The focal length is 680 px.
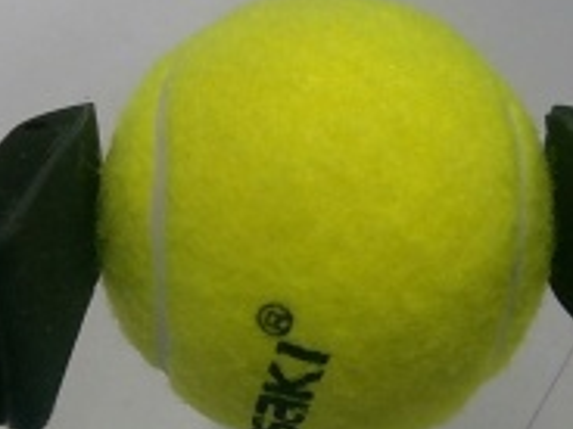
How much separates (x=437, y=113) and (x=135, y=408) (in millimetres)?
145

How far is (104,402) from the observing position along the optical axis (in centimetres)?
19.7

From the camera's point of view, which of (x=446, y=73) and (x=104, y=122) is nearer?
(x=446, y=73)

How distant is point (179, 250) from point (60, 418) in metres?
0.128

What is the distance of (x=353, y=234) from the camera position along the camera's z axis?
8.4 cm

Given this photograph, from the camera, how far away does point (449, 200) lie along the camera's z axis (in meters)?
0.086

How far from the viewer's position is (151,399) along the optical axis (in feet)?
0.655

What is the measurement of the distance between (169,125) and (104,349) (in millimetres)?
132

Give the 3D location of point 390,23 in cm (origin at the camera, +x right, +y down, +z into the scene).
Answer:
(1.4, -2.7, 9.4)

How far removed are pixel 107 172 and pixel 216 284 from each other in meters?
0.027

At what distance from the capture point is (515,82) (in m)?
0.274

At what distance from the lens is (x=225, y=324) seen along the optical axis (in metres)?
0.089

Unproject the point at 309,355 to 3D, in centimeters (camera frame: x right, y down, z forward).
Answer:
(0.3, 1.8, 8.8)

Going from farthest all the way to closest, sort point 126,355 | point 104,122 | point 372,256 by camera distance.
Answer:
point 104,122 → point 126,355 → point 372,256

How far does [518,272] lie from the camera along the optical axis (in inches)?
3.69

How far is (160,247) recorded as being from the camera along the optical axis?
0.091 metres

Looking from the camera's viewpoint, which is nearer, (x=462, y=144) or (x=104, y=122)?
(x=462, y=144)
